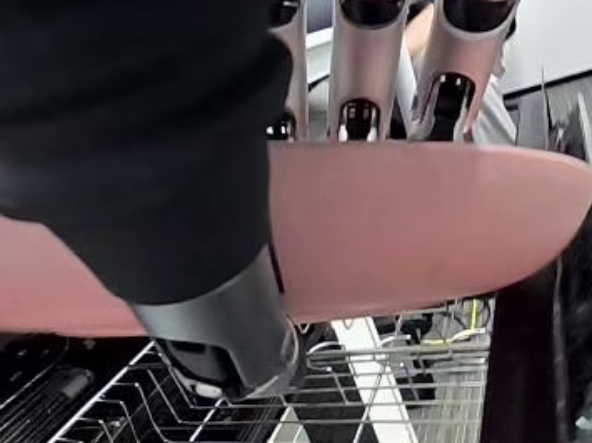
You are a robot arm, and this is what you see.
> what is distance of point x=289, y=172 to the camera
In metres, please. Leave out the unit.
0.11
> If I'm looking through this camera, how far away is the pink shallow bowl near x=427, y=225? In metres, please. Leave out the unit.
0.11
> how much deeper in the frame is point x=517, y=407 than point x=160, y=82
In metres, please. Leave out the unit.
0.03
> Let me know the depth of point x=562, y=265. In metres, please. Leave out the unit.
0.12
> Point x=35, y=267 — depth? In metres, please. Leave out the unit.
0.10
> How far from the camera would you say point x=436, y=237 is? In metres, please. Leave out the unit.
0.11
